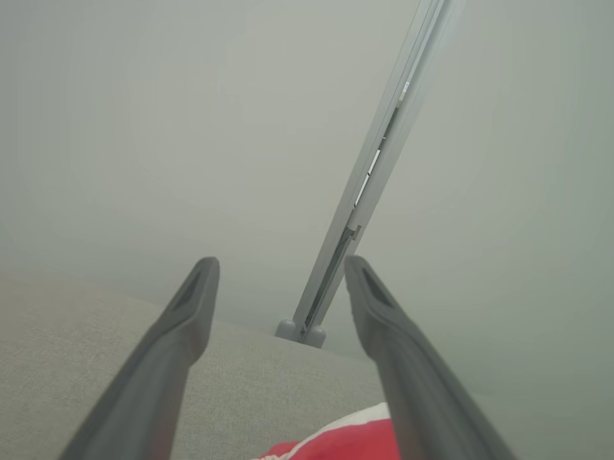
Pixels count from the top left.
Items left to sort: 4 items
1. What's the as-the-crow-flies distance from point (166,255) to the spot at pixel (6,358)?
398 millimeters
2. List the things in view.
In view are two grey gripper fingers, a slanted metal post with a base, a red and white object at the bottom edge, a greyish surface and a plain pale background.
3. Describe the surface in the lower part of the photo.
It is a plain, greyish surface with a slightly speckled or fabric-like texture.
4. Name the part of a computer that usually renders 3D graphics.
The graphics card (GPU)
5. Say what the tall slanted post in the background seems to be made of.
It seems to be made of metal, probably aluminium.
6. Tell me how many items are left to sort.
There are 4 items left to sort.
